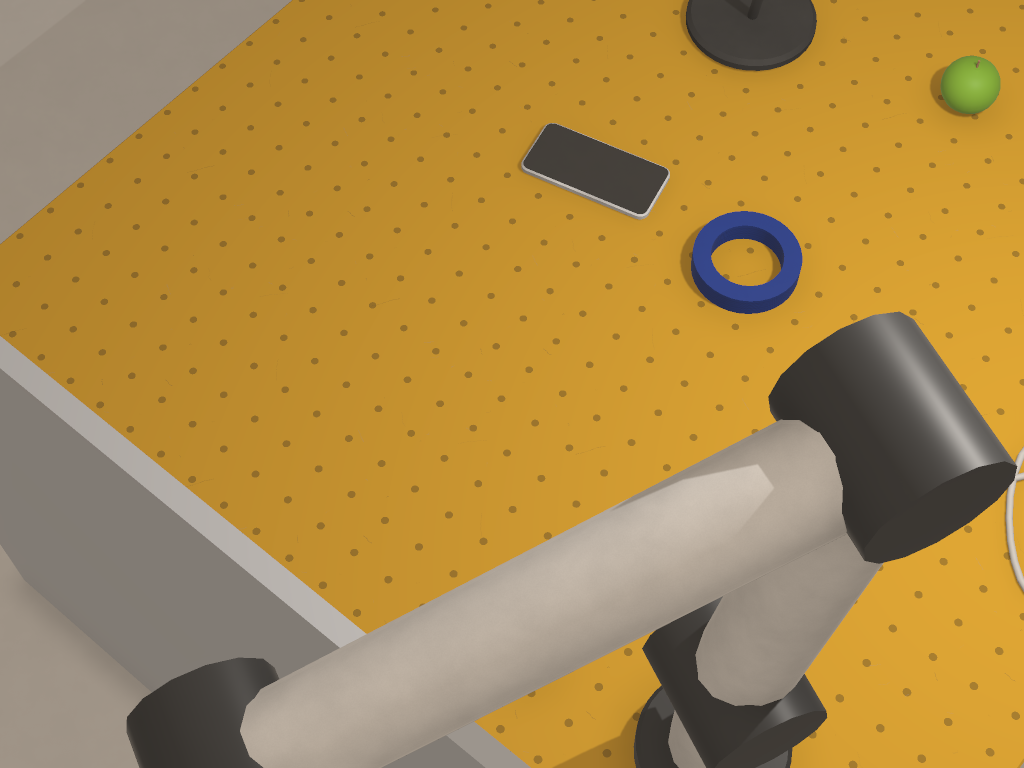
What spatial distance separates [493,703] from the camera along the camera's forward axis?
1009 millimetres

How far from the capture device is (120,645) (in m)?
1.996

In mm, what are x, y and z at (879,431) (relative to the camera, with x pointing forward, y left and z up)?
(938, -212, -27)

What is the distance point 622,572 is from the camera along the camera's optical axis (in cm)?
97.6

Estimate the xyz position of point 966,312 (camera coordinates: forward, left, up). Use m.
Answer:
(1.680, -0.470, 0.074)

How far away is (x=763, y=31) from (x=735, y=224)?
27.8cm

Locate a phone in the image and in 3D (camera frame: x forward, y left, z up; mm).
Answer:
[596,170], at (1764, -92, 232)

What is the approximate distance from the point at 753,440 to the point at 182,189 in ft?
3.147

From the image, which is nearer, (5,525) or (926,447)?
(926,447)

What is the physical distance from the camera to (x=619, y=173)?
176.2 cm

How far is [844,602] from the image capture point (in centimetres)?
109.1

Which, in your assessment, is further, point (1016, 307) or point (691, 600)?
point (1016, 307)

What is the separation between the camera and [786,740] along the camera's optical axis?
4.182 feet

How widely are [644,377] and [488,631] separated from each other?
688 millimetres

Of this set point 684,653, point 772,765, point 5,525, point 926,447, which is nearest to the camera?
point 926,447

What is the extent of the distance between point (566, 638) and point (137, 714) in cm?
28.7

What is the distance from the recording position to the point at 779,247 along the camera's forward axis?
170.0 centimetres

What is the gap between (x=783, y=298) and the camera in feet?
5.505
